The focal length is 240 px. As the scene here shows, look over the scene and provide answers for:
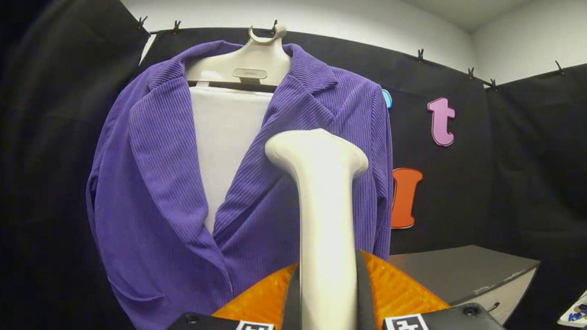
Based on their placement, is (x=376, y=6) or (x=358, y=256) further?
(x=376, y=6)

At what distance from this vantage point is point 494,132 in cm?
103.7

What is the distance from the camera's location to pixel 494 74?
142.6 centimetres

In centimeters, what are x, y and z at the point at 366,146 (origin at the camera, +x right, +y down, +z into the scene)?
(9.2, -2.8, 29.1)

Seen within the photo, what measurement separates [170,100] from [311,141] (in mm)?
215

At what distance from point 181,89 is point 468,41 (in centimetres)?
271.7

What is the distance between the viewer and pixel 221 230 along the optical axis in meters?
0.24

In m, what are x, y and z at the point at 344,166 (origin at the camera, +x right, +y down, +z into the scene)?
(0.034, 0.001, 0.158)

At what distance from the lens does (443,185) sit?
38.12 inches

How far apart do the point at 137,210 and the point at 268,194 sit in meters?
0.17

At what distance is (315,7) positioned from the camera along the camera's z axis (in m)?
1.41

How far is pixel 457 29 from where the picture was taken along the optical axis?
163.3 centimetres

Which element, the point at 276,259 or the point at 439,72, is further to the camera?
the point at 439,72

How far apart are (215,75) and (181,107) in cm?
8.3

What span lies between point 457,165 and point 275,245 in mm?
1114

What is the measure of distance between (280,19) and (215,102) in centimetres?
148.9

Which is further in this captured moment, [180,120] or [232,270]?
[180,120]

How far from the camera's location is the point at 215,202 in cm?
26.0

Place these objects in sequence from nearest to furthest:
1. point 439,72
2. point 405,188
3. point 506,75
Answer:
point 405,188
point 439,72
point 506,75

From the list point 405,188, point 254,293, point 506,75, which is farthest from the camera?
point 506,75

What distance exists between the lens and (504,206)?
35.02 inches

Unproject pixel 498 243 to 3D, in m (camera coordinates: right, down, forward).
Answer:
(1.088, 0.508, 0.856)

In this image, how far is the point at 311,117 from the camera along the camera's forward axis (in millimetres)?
283
